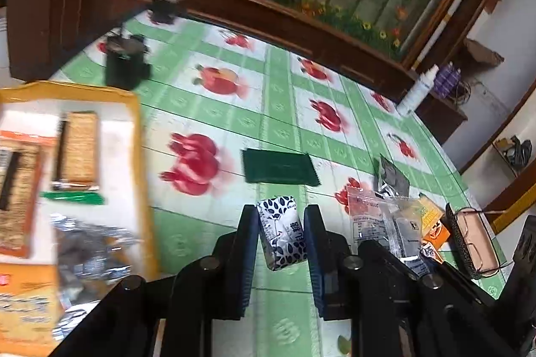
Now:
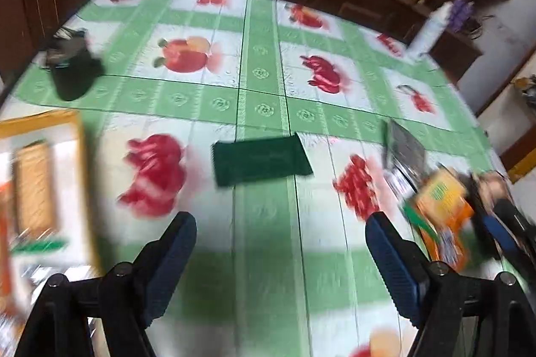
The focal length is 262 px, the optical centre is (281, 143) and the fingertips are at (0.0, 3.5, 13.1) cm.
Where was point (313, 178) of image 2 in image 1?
[319, 189]
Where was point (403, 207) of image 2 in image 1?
[390, 220]
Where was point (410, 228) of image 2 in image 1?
[395, 237]
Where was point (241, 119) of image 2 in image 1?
[264, 136]
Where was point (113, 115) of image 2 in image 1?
[157, 111]
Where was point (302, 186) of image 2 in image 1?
[311, 193]
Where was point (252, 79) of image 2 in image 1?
[271, 109]
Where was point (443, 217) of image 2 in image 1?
[423, 232]
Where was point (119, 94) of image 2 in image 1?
[163, 97]
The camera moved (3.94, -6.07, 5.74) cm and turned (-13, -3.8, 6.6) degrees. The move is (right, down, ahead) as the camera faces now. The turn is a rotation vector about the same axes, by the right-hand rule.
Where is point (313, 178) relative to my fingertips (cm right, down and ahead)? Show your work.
Same point in image 1: (319, 189)
Lens distortion: small
With the camera's turn undone = (319, 189) rotated by (13, 3.8, -6.6) degrees = (338, 124)
Disparity in y = 124 - 178 = -54 px
Pixels from centre = 124 - 143 = -19 px
Depth = (focal length × move down - pixels from centre × move ahead) / disparity = (262 × (-6.07) - (-19) × 5.74) / (-54) = (-1590.34 - (-109.06)) / (-54) = -1481.28 / (-54) = 27.4 cm
Right of the camera = (x - centre x) × depth / focal length = (313 - 281) × 27.4 / 262 = 3.3 cm
Down from the camera = (y - centre y) × depth / focal length = (178 - 143) × 27.4 / 262 = 3.7 cm
Offset = (right, down, depth) - fingertips = (3.3, 3.7, 27.4) - (0.0, 3.5, 13.1) = (3.3, 0.2, 14.3) cm
Between the fingers? no
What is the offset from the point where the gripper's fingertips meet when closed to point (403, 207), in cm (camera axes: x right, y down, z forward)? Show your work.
Same point in image 1: (390, 220)
Lens distortion: noticeable, but triangulation still works here
With the camera's turn undone = (390, 220) rotated by (13, 3.8, -6.6) degrees = (412, 146)
Disparity in y = 146 - 207 = -61 px
Pixels from centre = 146 - 143 = 3 px
Depth = (focal length × move down - pixels from centre × move ahead) / disparity = (262 × (-6.07) - 3 × 5.74) / (-61) = (-1590.34 - 17.22) / (-61) = -1607.56 / (-61) = 26.4 cm
Right of the camera ≈ 13.7 cm
Down from the camera ≈ 7.1 cm
Offset = (right, down, depth) - fingertips = (13.7, 7.1, 26.4) - (0.0, 3.5, 13.1) = (13.7, 3.6, 13.3) cm
Between the fingers? no
